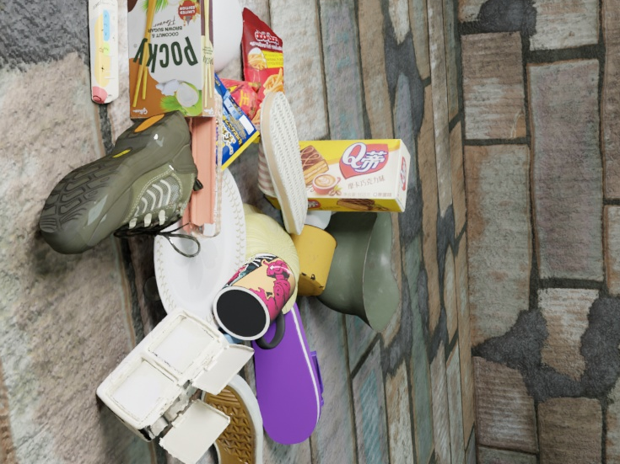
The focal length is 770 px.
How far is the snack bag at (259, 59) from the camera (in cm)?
126.5
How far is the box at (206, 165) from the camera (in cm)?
96.9
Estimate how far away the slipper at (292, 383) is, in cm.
128.7
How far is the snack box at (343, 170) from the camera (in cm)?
130.6
